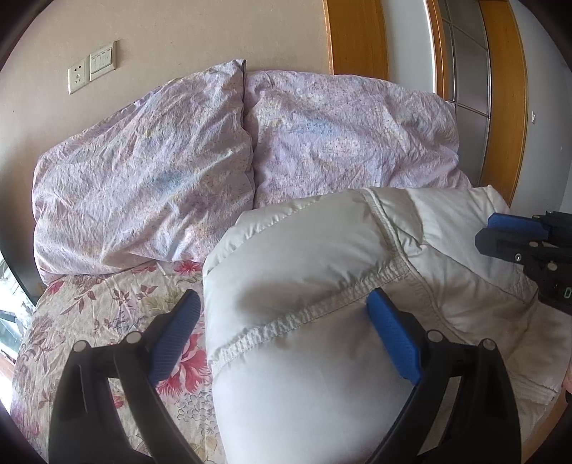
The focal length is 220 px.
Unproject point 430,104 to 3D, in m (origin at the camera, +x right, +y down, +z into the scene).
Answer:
(0.350, -0.310, 0.374)

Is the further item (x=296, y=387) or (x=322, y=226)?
(x=322, y=226)

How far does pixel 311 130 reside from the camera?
1.122ft

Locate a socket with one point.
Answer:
(77, 75)

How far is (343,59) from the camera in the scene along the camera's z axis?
38.0cm

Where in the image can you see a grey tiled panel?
(468, 71)

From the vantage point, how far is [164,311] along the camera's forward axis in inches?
10.62

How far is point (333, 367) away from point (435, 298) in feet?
0.25

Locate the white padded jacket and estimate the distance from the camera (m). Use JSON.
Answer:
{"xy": [303, 285], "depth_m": 0.120}

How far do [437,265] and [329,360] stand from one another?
0.304 feet

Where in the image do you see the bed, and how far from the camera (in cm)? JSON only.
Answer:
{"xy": [107, 321], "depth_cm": 24.2}

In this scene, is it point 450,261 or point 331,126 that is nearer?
point 450,261

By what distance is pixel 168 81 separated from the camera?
1.142ft

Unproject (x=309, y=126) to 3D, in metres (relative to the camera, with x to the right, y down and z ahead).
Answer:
(0.041, -0.179, 0.337)

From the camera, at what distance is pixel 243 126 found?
0.36 meters

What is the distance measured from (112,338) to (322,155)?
450 mm

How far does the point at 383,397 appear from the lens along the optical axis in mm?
73

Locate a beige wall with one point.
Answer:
(179, 32)

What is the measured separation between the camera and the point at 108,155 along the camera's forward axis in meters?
0.29

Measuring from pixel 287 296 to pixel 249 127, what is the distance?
334 mm

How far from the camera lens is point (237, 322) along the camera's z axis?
0.379 feet

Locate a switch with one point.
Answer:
(103, 60)

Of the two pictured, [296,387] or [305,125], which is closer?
[296,387]
